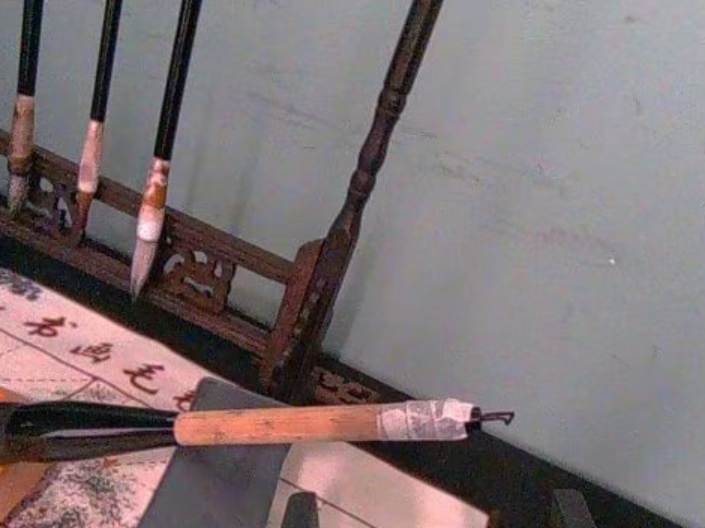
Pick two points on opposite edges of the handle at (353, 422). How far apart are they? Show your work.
Physical size ≈ 11.4 cm
Endpoints: (174, 430), (472, 418)
Size in the image = sqrt((472 - 174)^2 + (430 - 418)^2) = 298 px
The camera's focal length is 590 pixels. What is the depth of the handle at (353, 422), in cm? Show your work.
Distance from the camera = focal length * physical size / size in the image = 590 * 11.4 / 298 = 22.6 cm
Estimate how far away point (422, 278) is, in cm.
42.5
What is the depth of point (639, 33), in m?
0.335
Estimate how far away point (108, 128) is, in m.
0.452
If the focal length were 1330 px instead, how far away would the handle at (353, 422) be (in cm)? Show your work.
Distance from the camera = focal length * physical size / size in the image = 1330 * 11.4 / 298 = 50.9 cm
